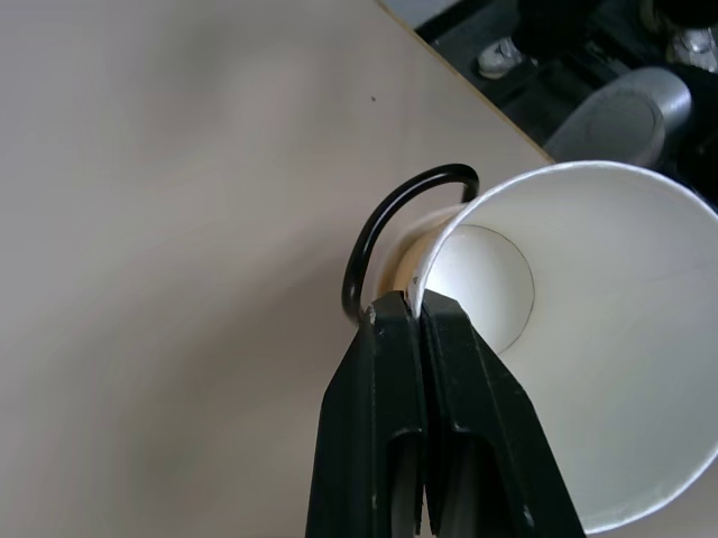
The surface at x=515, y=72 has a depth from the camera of 1013 mm.
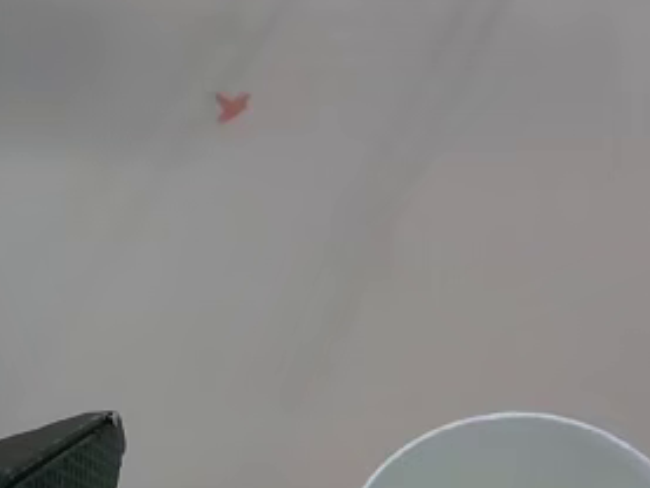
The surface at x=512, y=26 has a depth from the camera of 332 mm.
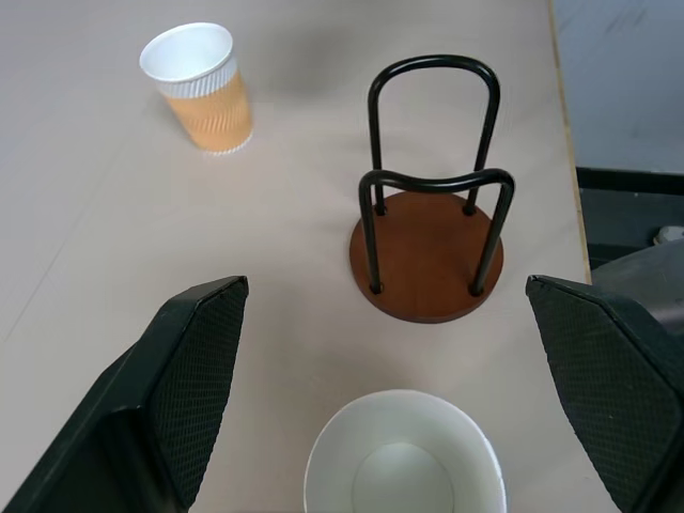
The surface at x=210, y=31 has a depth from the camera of 330 mm.
